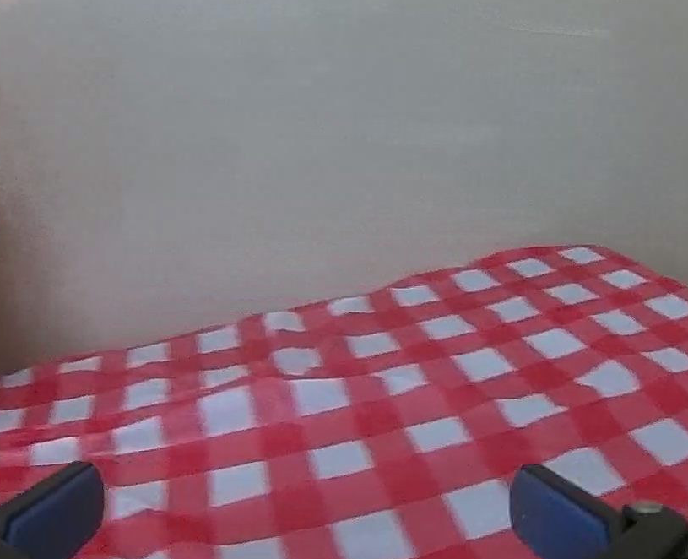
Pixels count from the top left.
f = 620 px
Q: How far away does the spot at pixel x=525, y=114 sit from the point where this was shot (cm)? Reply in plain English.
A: From where the picture was taken, the spot at pixel x=525, y=114 is about 53.5 cm away.
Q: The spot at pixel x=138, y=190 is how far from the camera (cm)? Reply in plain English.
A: The spot at pixel x=138, y=190 has a depth from the camera of 47.3 cm.
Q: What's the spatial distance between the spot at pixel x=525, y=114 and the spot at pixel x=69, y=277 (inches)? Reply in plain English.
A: The distance of the spot at pixel x=525, y=114 from the spot at pixel x=69, y=277 is about 16.3 in.
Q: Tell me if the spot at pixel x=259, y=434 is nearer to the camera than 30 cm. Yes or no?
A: No.
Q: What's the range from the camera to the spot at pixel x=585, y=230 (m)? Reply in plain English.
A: From the lens, the spot at pixel x=585, y=230 is about 0.586 m away.
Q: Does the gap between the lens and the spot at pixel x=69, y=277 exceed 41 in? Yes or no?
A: No.
